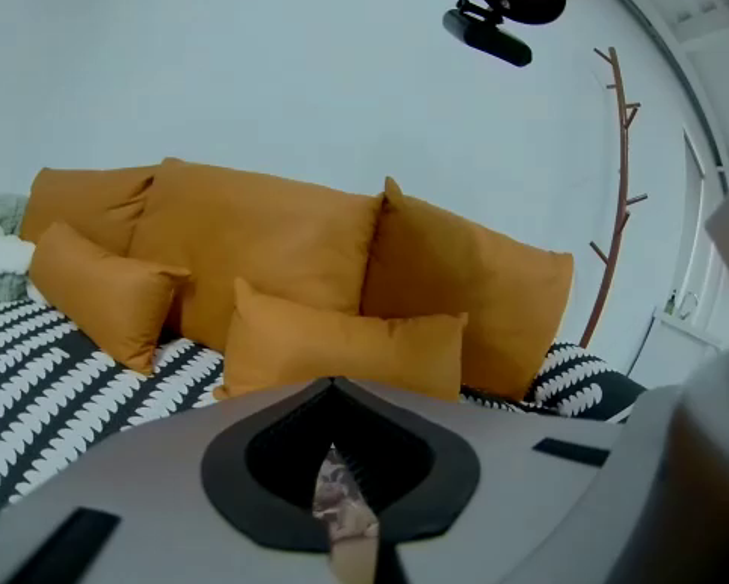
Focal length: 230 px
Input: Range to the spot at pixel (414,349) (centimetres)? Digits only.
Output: 29.5
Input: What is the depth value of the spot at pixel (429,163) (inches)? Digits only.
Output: 21.7
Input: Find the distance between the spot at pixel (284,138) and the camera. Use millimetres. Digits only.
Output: 473
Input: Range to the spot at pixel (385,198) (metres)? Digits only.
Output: 0.417
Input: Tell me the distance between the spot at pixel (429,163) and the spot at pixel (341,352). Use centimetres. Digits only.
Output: 53.7
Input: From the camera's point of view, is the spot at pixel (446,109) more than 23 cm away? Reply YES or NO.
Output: YES
